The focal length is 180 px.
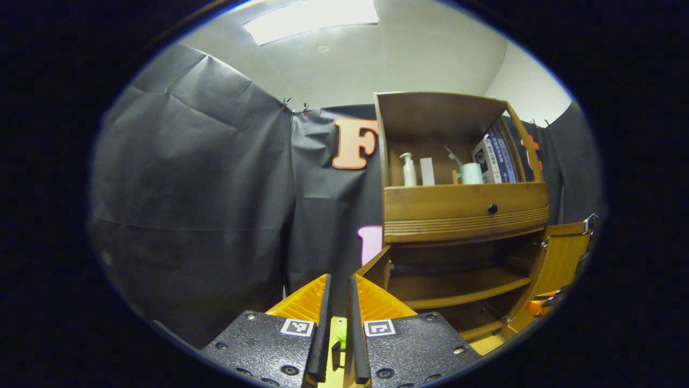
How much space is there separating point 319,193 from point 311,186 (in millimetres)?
51

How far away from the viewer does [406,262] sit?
1.978ft

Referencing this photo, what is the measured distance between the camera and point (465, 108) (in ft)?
1.656

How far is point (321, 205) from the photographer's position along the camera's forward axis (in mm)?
701

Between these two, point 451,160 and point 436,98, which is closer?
point 436,98

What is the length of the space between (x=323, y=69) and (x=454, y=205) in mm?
2203

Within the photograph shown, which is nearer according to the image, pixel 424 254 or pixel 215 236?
pixel 215 236

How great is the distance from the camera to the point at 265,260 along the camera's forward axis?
0.492 metres

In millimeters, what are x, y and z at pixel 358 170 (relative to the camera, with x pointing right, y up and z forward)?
(69, 138, 789)

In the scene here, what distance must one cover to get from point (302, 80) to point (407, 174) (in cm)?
205.4

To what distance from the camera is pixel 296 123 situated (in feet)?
2.882

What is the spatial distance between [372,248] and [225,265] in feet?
1.793

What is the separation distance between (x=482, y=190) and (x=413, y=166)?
33.0 centimetres

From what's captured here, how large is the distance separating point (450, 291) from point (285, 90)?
265.1cm

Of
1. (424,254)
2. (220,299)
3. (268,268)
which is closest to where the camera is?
(220,299)

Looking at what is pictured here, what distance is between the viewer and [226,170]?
0.425 m

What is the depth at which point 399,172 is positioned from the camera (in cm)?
76.9

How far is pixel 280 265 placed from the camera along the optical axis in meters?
0.552

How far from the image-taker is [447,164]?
70.1 centimetres

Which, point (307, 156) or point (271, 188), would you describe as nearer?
point (271, 188)

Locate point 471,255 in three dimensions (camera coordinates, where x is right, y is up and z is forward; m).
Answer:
(0.519, -0.272, 0.520)

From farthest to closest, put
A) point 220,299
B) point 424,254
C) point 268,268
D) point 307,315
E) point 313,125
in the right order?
point 313,125 → point 424,254 → point 268,268 → point 220,299 → point 307,315

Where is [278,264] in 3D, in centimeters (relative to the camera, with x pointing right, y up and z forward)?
(-23.6, -27.7, 54.1)
